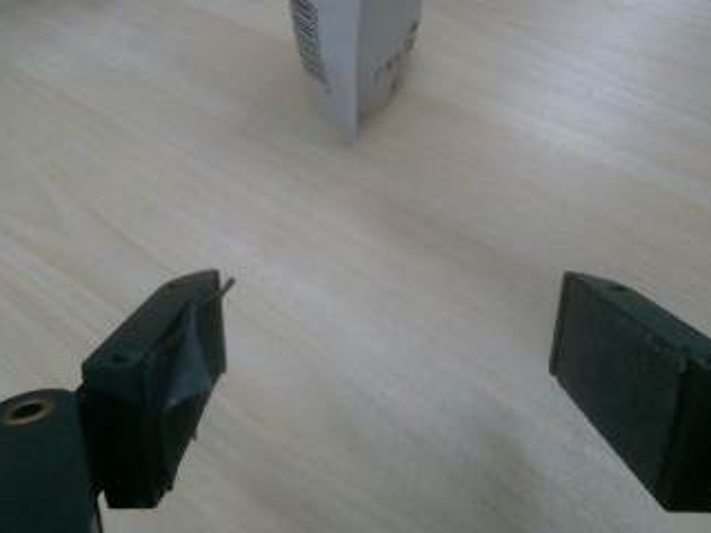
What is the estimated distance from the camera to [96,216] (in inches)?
6.71

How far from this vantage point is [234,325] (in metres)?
0.145

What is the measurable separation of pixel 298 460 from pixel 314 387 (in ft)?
0.064

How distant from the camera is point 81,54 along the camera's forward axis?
22.4 cm

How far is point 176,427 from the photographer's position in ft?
0.239

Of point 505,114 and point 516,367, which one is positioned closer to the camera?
point 516,367

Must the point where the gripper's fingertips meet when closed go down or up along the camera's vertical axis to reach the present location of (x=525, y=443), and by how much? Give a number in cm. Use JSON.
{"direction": "down", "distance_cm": 3.9}

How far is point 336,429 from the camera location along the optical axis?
127mm

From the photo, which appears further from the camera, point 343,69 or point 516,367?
point 343,69

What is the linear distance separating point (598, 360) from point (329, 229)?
0.323ft

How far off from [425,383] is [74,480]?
9.6 centimetres

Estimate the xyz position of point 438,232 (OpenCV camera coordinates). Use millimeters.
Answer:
(27, -11, 160)

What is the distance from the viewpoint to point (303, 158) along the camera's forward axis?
0.593 ft

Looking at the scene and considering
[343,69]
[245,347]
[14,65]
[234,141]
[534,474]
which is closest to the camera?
[534,474]

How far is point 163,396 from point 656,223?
157 millimetres

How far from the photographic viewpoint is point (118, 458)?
0.213 feet

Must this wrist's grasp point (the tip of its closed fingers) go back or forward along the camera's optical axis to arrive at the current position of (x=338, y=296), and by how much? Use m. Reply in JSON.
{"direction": "forward", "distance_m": 0.036}

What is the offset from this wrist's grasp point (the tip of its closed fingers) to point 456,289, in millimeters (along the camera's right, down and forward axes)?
(25, 1, 35)

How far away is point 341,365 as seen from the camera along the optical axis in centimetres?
13.7

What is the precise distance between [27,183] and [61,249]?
4.0 cm

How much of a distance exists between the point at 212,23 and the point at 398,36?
4.43 inches

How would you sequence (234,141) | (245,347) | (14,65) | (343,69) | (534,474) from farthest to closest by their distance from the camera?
1. (14,65)
2. (234,141)
3. (343,69)
4. (245,347)
5. (534,474)

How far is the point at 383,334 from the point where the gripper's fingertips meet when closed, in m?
0.032

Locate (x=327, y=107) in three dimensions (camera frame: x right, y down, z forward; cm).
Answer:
(-1.1, -6.1, 18.5)

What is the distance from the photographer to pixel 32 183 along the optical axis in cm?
18.1

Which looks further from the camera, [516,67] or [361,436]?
[516,67]

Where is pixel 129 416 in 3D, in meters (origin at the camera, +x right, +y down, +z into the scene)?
(-0.030, 0.020, 0.063)
